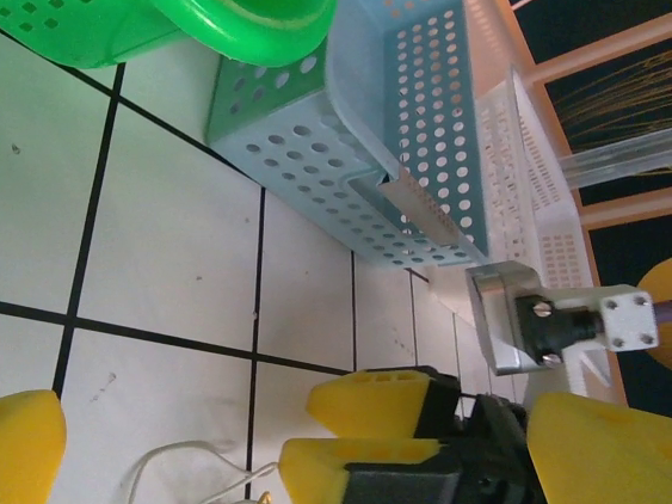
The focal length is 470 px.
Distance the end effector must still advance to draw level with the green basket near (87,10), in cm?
9.2 centimetres
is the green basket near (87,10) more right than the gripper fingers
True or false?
false
